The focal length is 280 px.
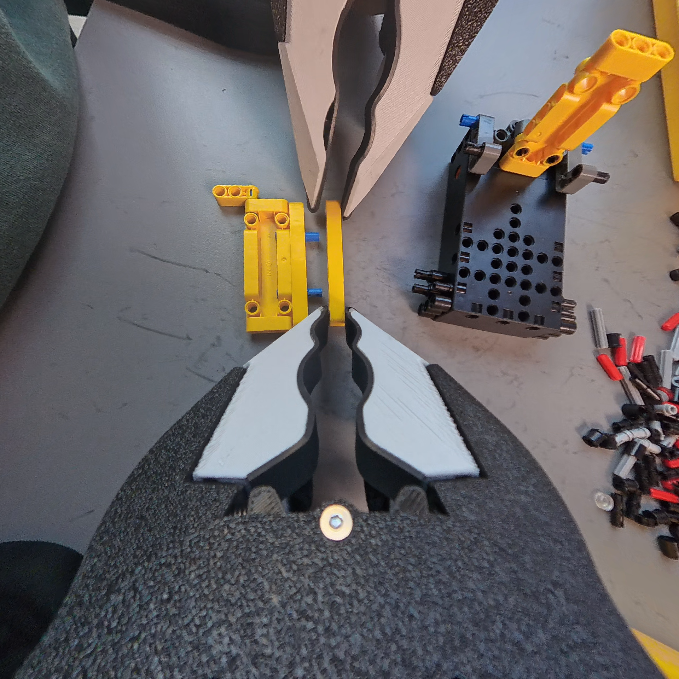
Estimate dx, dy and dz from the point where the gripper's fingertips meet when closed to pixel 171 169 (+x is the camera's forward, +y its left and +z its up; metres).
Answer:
(0.007, 0.094, 0.081)

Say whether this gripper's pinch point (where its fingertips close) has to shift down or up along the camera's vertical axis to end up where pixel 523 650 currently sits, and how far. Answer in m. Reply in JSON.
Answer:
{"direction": "down", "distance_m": 0.057}

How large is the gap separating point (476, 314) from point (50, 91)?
228mm

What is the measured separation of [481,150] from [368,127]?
5.4 centimetres

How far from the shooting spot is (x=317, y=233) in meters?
0.156

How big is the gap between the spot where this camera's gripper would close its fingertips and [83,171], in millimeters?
158

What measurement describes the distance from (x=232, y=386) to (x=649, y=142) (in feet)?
0.998

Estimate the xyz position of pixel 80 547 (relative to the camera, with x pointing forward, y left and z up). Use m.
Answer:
(0.128, 0.116, -0.093)

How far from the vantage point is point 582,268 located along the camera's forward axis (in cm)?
17.4

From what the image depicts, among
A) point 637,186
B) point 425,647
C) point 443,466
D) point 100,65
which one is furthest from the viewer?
point 637,186

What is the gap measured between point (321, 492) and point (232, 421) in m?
0.087

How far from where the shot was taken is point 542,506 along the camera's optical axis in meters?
0.058

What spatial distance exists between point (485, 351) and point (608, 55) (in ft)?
0.399

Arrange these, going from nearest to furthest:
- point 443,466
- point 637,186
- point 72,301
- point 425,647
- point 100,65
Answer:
point 425,647 → point 443,466 → point 72,301 → point 100,65 → point 637,186

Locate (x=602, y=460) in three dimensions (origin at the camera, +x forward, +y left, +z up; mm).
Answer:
(156, -145, -67)

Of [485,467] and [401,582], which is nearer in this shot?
[401,582]

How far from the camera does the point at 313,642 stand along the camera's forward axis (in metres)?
0.039

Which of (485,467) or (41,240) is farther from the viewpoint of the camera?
(41,240)

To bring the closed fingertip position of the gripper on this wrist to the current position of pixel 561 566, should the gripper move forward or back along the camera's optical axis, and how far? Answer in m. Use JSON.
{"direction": "back", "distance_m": 0.103}

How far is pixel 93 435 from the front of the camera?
0.135m

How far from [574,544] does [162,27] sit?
0.974 feet

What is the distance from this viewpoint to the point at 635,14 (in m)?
0.211

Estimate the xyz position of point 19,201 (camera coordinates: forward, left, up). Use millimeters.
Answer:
(127, 143, 62)

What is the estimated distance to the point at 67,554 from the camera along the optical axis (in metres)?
0.124

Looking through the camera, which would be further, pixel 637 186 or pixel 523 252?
pixel 637 186

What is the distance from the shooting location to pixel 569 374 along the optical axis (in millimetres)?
163

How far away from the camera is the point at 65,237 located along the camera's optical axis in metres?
0.148
